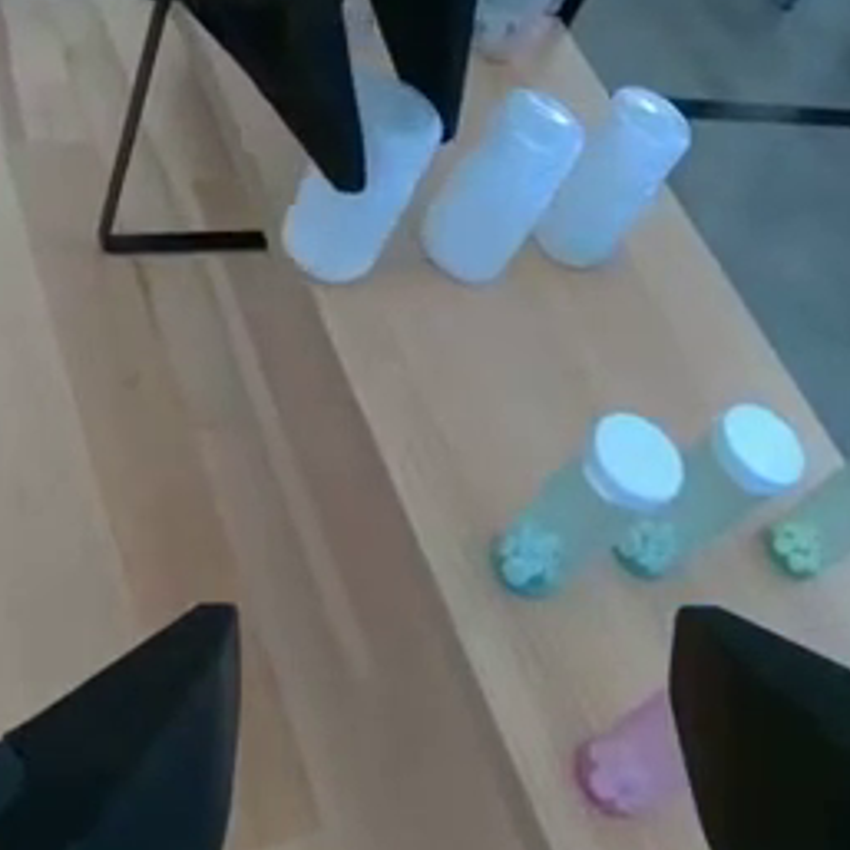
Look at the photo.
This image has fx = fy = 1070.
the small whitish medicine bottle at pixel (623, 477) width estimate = 2 centimetres
